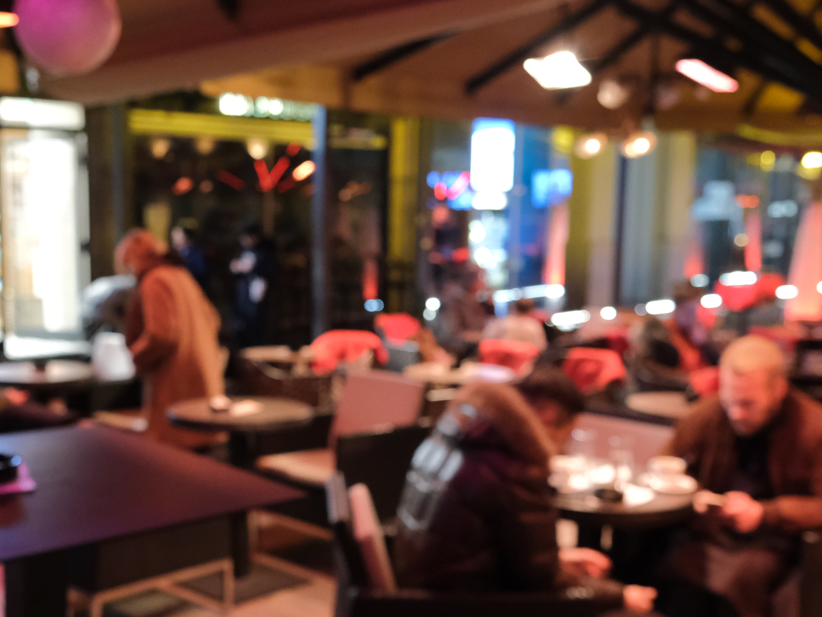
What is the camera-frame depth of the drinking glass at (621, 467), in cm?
324.3
